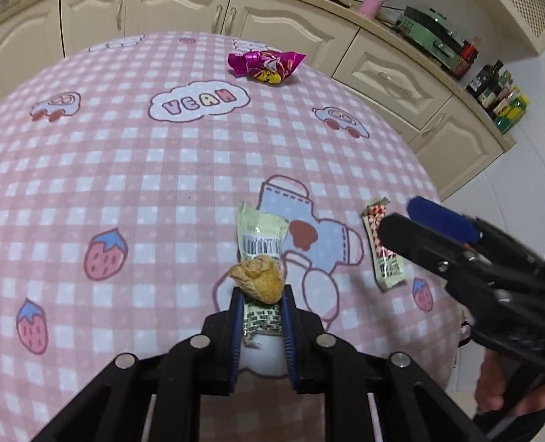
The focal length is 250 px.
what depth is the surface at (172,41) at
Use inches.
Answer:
9.5 inches.
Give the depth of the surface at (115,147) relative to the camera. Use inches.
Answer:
5.7 inches.
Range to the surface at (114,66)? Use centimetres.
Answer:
19.0 centimetres.
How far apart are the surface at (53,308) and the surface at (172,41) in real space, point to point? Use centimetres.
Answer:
32.7 centimetres.
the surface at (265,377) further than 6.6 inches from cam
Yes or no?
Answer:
No.
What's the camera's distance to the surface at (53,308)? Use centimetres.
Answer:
8.6 centimetres.
